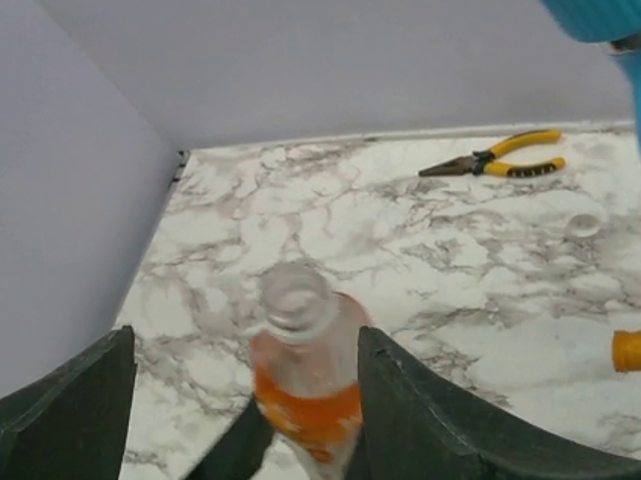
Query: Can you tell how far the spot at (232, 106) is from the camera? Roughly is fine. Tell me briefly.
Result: The camera sees the spot at (232, 106) at a depth of 0.87 m.
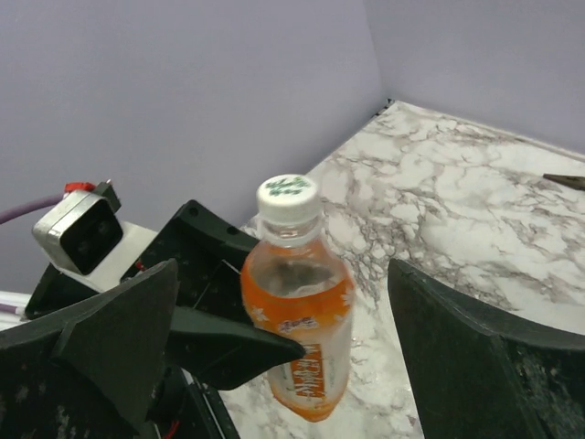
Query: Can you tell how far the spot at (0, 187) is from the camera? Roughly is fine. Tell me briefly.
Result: The camera sees the spot at (0, 187) at a depth of 0.56 m.
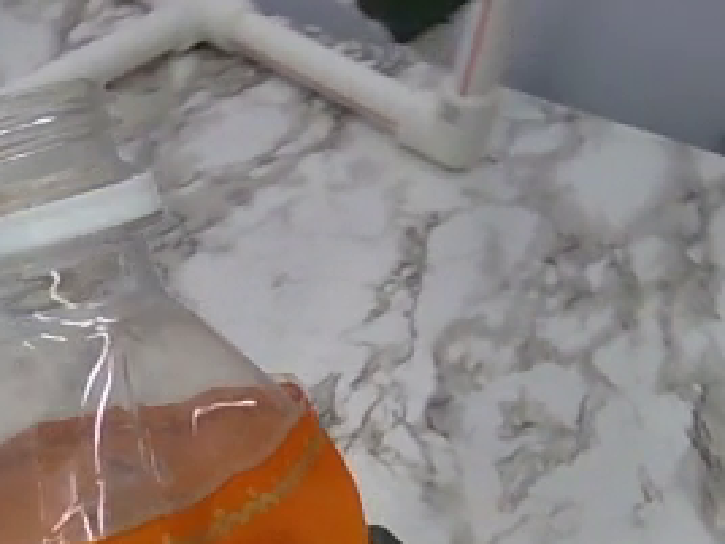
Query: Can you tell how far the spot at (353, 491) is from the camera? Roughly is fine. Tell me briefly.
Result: The camera sees the spot at (353, 491) at a depth of 0.13 m.
